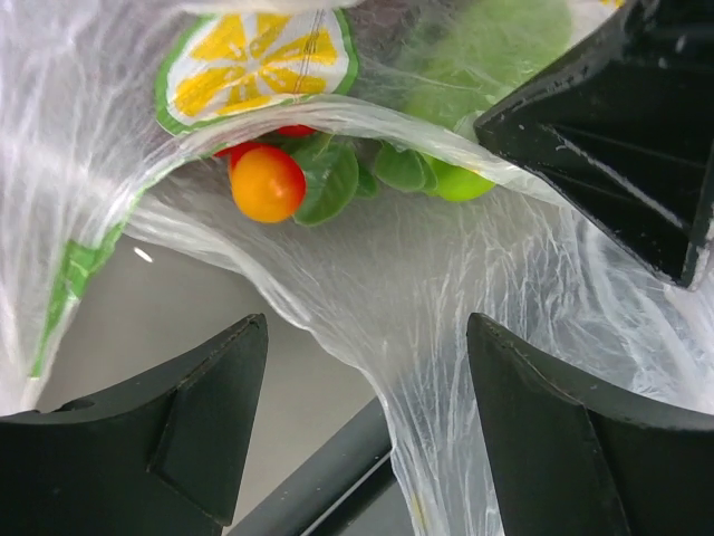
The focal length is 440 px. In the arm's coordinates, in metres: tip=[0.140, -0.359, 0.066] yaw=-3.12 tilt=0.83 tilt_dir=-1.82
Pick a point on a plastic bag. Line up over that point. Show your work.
Plastic bag: at (385, 281)
Going straight down, the gripper lands at: (339, 306)
Gap right in the picture ~ 0.022 m
Gap up in the picture ~ 0.010 m
Picture right, in the arm's axes = (cos(yaw), sin(yaw)) = (cos(-3.12), sin(-3.12)) = (-1.000, -0.022)
Picture up, in the arm's axes = (-sin(yaw), cos(yaw)) = (0.022, -1.000)
Move = gap right * picture right + gap up * picture up = 0.022 * (-1.000, -0.022) + 0.010 * (0.022, -1.000) = (-0.022, -0.010) m
New position = tip + move = (0.140, -0.359) + (-0.022, -0.010) = (0.118, -0.369) m
Distance to move = sqrt((-0.022)**2 + (-0.010)**2) = 0.024 m
Lined up to begin with (within 0.02 m)? 0.024 >= 0.02, so no
